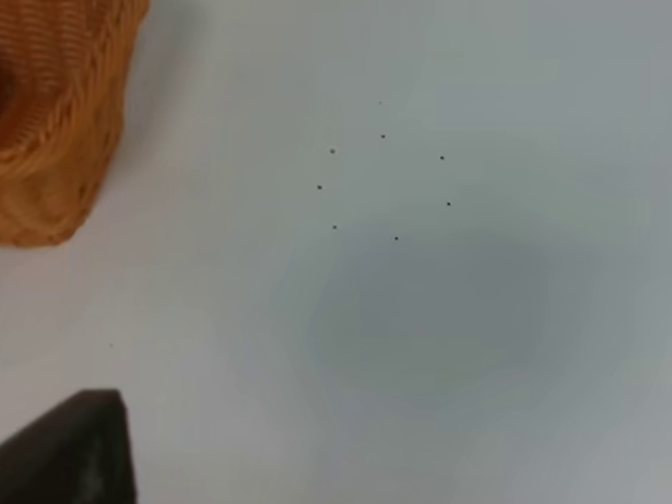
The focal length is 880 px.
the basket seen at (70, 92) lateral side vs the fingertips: left
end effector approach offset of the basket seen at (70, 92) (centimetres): 33
